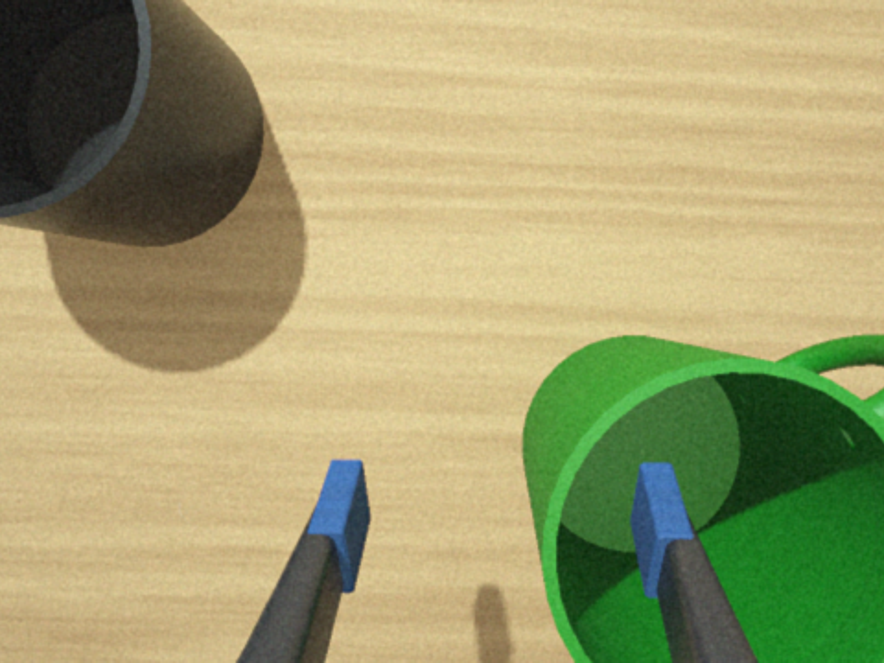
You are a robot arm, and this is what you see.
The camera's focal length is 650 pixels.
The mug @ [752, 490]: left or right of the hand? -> right
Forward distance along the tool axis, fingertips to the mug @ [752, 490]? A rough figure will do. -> around 61 millimeters
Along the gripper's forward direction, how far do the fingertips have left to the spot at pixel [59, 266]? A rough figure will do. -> around 116 millimeters
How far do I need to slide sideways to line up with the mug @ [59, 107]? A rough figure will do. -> 166 millimeters to the left
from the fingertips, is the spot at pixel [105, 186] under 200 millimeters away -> yes
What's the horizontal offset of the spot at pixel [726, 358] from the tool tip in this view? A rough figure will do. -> 50 millimeters to the right
